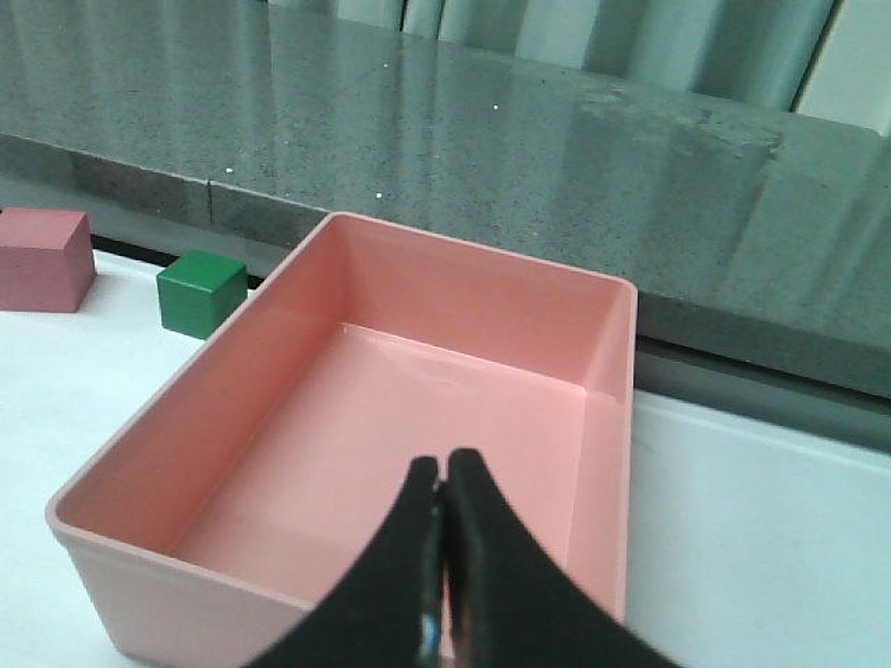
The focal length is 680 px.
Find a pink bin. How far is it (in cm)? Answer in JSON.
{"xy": [394, 344], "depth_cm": 56.5}
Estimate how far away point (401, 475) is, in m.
0.450
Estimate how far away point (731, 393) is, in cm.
55.3
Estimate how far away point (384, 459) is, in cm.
45.8
